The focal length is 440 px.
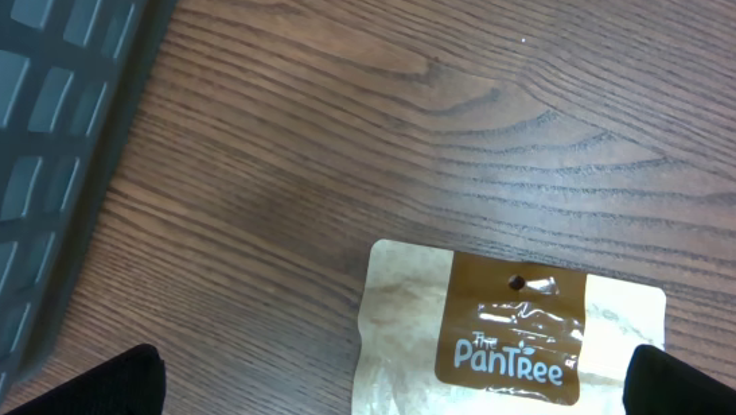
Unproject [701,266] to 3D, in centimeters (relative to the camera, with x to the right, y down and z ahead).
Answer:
(17.5, 3.1, 21.9)

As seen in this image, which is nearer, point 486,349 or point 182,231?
point 486,349

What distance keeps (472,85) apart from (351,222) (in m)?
0.10

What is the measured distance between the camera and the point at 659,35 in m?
0.22

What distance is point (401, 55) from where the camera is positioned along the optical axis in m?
0.23

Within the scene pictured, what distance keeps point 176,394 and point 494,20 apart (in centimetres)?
27.1

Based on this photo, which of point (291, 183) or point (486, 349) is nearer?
point (486, 349)

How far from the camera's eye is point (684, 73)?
0.706ft

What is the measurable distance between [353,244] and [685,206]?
0.17 meters

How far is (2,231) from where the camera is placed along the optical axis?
173 mm

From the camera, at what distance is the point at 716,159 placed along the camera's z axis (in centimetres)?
21.5

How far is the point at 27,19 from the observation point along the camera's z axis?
5.92 inches

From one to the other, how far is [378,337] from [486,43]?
6.47 inches

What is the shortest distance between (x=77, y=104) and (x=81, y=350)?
0.499 ft

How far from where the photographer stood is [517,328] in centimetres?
21.4

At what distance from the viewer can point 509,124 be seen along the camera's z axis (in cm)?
22.6

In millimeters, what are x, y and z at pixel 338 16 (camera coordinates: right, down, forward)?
(-15, -100, 233)

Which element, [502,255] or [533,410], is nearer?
[533,410]

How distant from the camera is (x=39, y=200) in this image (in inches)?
7.35

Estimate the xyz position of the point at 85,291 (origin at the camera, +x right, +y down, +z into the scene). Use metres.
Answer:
(-0.162, 0.048, 0.256)

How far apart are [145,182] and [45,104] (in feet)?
0.27
